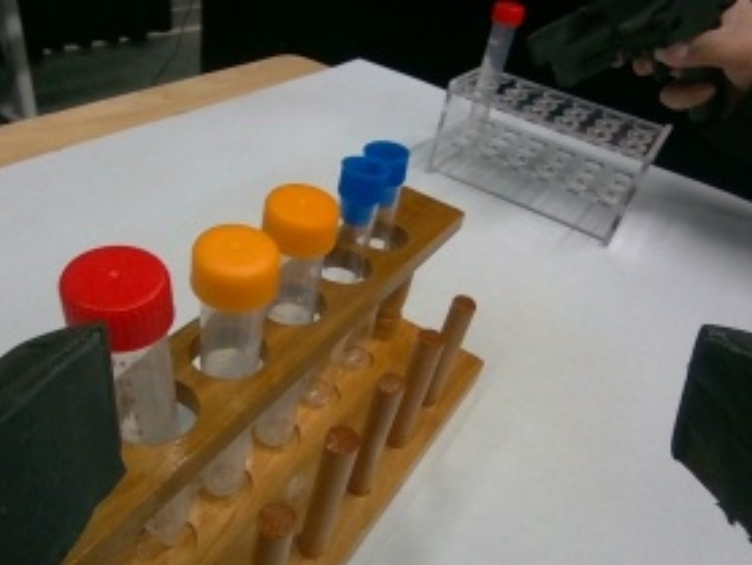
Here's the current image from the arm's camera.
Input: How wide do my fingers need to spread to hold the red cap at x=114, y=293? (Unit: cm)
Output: about 2.1 centimetres
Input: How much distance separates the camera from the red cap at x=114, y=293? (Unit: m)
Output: about 0.116 metres
